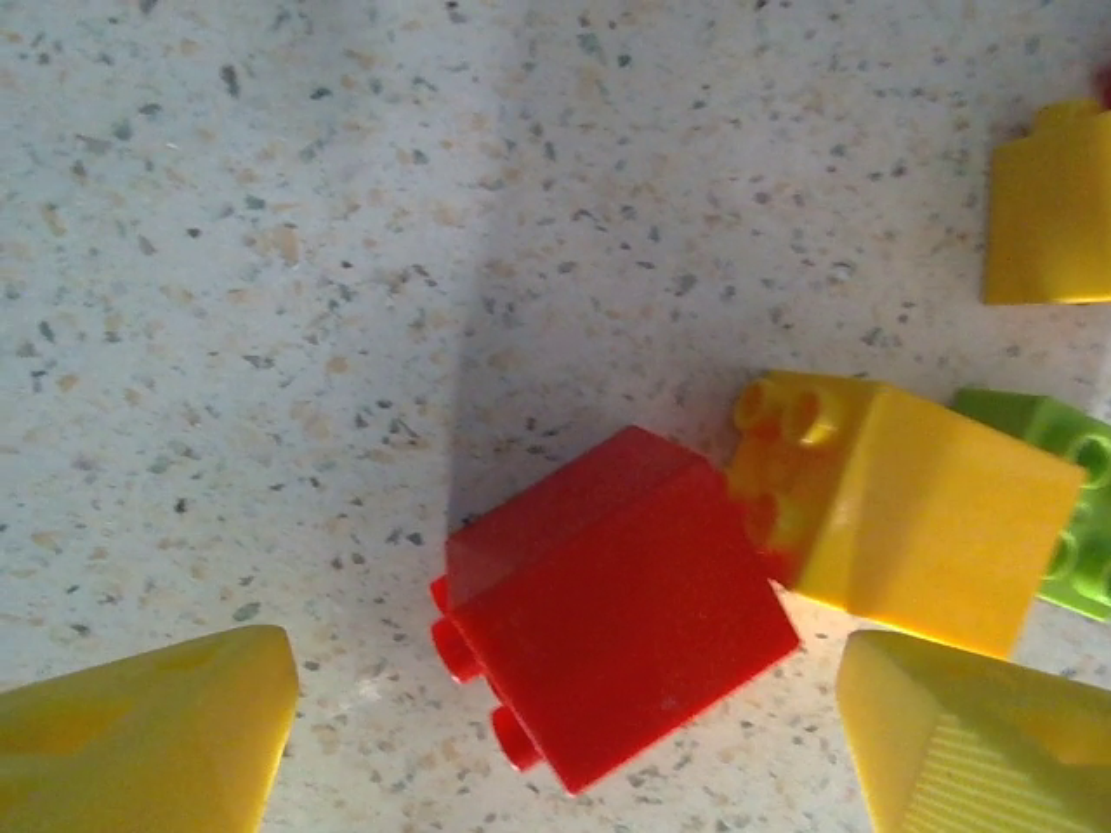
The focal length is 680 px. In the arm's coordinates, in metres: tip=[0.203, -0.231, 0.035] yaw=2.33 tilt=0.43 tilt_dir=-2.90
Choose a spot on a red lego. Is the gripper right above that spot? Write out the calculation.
Red lego: at (611, 603)
Spot straight below the gripper: (564, 663)
Gap right in the image ≈ 0.005 m
Gap up in the image ≈ 0.010 m
Image right, in the arm's axes = (cos(yaw), sin(yaw)) = (cos(2.33), sin(2.33)) = (-0.688, 0.725)
Image up, in the arm's axes = (-sin(yaw), cos(yaw)) = (-0.725, -0.688)
Move = gap right * image right + gap up * image up = 0.005 * (-0.688, 0.725) + 0.010 * (-0.725, -0.688) = (-0.011, -0.003) m
New position = tip + move = (0.203, -0.231) + (-0.011, -0.003) = (0.192, -0.234) m
Length of the move = sqrt((-0.011)^2 + (-0.003)^2) = 0.011 m
Lined up (within 0.02 m)? 0.011 < 0.02, so yes
